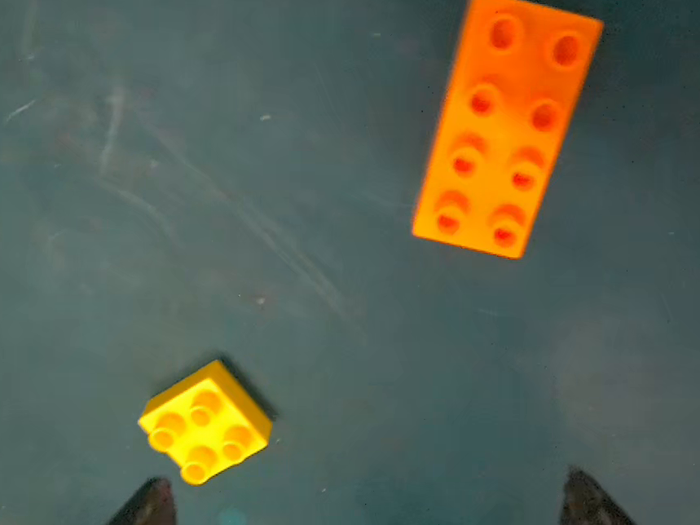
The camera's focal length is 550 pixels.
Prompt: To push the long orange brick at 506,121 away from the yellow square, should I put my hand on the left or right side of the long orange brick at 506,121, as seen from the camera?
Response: left

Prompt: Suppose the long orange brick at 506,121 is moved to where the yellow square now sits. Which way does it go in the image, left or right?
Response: left

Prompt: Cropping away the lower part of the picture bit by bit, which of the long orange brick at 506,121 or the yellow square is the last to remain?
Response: the long orange brick

